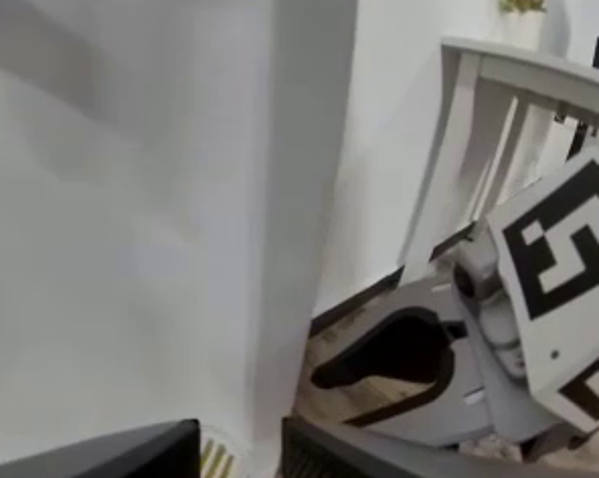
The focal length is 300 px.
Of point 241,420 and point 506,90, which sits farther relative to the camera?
point 506,90

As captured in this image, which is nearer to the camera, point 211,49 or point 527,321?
point 211,49

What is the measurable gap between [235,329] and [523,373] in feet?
0.364

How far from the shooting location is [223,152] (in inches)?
3.00

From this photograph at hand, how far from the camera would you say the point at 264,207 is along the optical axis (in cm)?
8.5

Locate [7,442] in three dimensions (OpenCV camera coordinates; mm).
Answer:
(-118, 83, 73)

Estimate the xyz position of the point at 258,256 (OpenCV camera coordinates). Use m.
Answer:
(-0.013, 0.005, 0.093)

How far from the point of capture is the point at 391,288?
1010 mm

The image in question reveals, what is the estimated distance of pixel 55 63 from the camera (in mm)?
53

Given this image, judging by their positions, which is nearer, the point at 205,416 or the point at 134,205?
the point at 134,205

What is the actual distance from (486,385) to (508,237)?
0.199 ft

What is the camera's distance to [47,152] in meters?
0.059

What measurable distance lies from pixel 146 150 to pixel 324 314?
2.530 ft

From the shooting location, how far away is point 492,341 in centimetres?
11.8

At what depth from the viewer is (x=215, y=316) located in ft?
0.347

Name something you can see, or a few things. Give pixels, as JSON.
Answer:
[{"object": "white railing", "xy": [545, 106]}]

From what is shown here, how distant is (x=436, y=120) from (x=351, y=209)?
0.365 metres

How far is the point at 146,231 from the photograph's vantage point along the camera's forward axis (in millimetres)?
83
